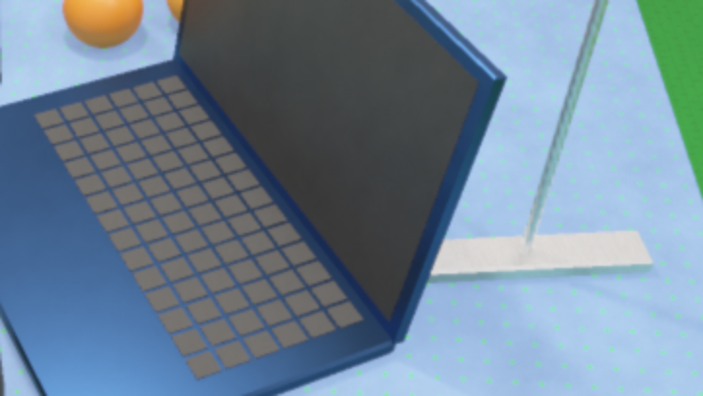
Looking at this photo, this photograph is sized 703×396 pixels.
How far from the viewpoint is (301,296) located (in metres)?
0.762

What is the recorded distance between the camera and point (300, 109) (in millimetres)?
789

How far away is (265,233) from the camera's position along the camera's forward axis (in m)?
0.798

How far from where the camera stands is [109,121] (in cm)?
86.4

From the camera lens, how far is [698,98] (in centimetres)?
217.7

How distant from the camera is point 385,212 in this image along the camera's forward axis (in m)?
0.729

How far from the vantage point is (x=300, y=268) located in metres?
0.779
